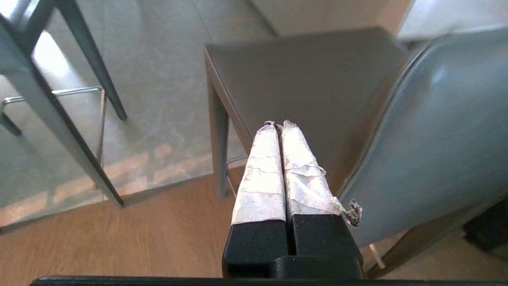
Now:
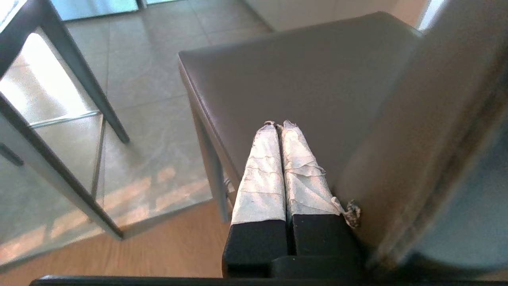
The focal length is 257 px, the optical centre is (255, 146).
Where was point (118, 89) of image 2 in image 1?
[115, 67]
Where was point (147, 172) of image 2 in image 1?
[144, 148]
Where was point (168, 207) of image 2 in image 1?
[165, 180]
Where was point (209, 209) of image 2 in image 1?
[203, 184]
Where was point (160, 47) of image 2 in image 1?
[155, 28]
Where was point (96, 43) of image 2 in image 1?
[90, 19]
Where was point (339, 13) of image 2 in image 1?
[330, 13]
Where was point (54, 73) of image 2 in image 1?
[47, 46]
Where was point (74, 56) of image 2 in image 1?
[84, 33]
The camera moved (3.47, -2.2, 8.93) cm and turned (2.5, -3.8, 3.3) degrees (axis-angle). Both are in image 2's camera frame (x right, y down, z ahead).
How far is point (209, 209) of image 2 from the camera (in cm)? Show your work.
In image 1: (203, 184)
Lens distortion: small
Corrected for the turn = (203, 184) rotated by (-2.5, 3.8, -3.3) degrees = (223, 198)
Parallax in x = 223 - 209 = 14 px
Pixels from centre = 223 - 255 = -32 px
Depth = (focal length * move right - pixels from centre * move ahead) / parallax = (257 * 3.47 - (-32) * 8.93) / 14 = (891.79 - (-285.76)) / 14 = 1177.55 / 14 = 84.1 cm
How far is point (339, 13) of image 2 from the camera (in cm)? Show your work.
In image 1: (330, 13)
Lens distortion: small
Corrected for the turn = (330, 13) rotated by (-2.5, 3.8, -3.3) degrees = (339, 20)
Parallax in y = 20 - 13 = 7 px, too small to triangulate
Depth by eye ~ 91.9 cm
